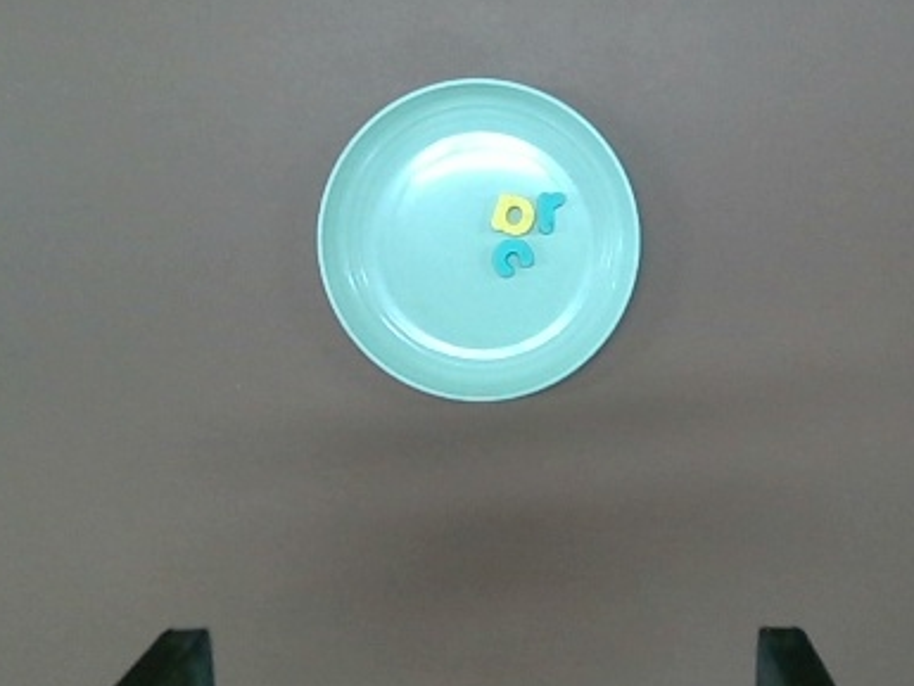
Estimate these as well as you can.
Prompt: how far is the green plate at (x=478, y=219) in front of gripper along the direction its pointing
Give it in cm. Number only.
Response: 42.8

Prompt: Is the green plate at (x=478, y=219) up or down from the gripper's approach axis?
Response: up

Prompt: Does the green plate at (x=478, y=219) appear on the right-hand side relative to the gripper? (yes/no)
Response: no

